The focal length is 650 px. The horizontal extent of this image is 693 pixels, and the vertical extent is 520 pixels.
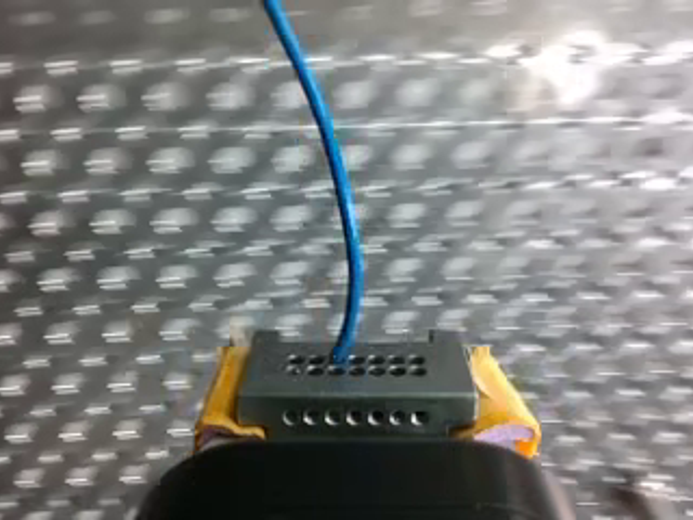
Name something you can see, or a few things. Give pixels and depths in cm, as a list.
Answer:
- dark grey perforated block (356, 375): 11.1 cm

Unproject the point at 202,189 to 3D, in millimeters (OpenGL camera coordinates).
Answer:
(-48, 23, -219)

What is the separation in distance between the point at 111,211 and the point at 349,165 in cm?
8.1

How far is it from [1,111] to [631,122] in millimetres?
203

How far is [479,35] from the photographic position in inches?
8.13

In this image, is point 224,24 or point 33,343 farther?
point 33,343

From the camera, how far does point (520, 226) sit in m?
0.227

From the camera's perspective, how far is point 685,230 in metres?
0.230

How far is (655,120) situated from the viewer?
21.7 centimetres

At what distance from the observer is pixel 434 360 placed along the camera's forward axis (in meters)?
0.115

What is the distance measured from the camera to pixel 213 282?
22.9cm

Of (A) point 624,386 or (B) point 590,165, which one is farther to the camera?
(A) point 624,386

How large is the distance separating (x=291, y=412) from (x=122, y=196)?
0.453ft

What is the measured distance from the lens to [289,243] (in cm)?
22.6

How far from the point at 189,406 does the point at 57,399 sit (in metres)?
0.048

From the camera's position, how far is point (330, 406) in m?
0.105

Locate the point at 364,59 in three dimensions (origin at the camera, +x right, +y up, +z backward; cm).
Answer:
(0.6, 6.3, -20.8)

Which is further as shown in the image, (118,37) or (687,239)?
(687,239)
